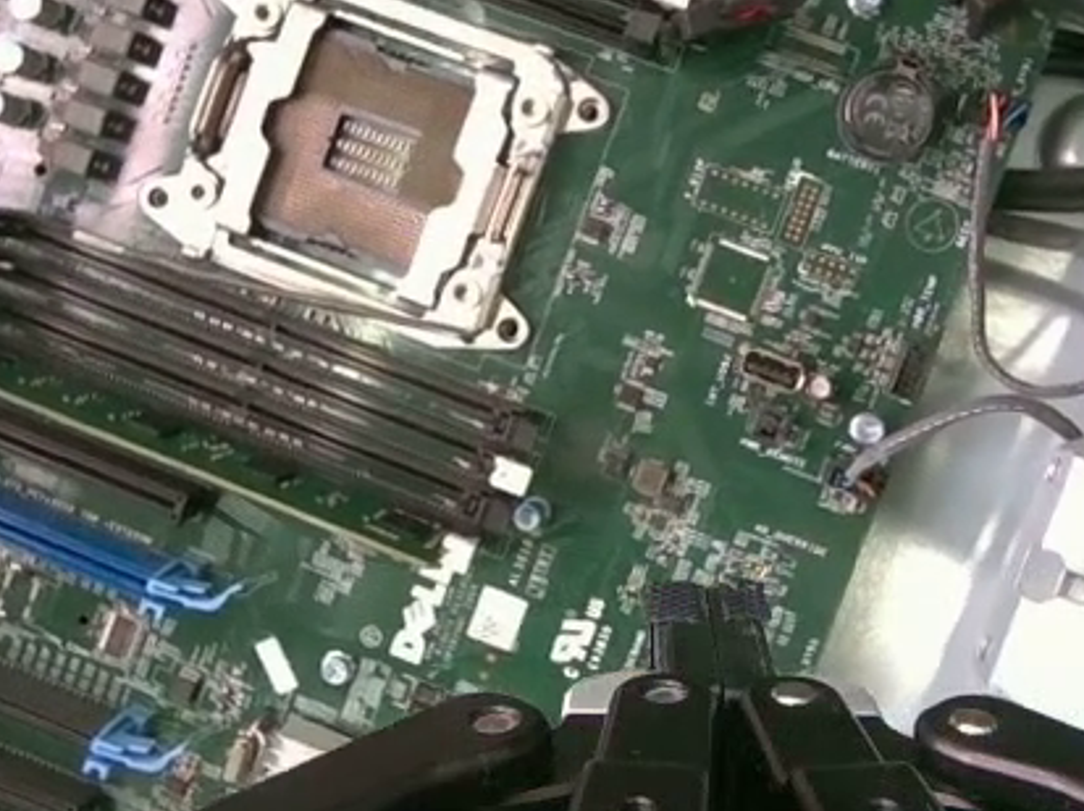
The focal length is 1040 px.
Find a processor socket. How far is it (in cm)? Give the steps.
Pixel: (374, 132)
Opposite edges: (202, 92), (527, 212)
Apparent size = sqrt((527 - 202)^2 + (212 - 92)^2) = 346 px
Real size: about 8.4 cm
Depth = focal length * real size / apparent size = 1040 * 8.4 / 346 = 25.2 cm
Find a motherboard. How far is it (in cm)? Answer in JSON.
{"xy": [321, 308], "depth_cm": 25.2}
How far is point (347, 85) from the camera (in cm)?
25.0
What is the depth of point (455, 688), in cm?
25.1
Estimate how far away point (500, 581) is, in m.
0.251
